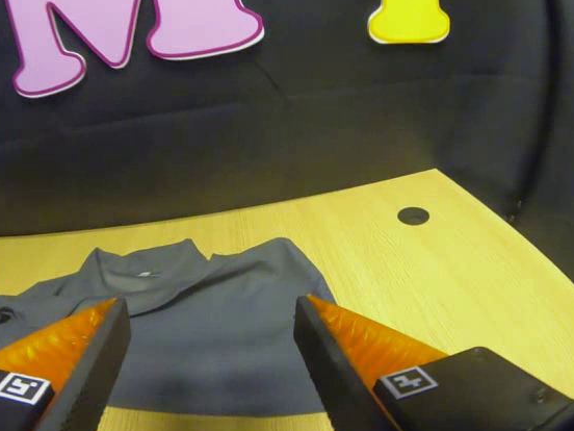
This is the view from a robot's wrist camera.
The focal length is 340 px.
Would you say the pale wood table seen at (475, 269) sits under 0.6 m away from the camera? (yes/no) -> yes
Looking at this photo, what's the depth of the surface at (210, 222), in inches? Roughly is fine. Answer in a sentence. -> Along the camera's viewing axis, the surface at (210, 222) is 22 in out.
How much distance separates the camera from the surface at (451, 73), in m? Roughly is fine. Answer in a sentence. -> The z-distance from the camera to the surface at (451, 73) is 0.48 m.
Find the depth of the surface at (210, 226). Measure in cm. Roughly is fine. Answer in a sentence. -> Measured from the camera, the surface at (210, 226) is 56 cm away.
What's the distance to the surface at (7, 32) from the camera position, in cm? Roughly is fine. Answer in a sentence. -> The camera is separated from the surface at (7, 32) by 25 cm.
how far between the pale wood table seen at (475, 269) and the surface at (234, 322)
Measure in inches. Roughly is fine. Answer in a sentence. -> The straight-line distance between the pale wood table seen at (475, 269) and the surface at (234, 322) is 12 in.
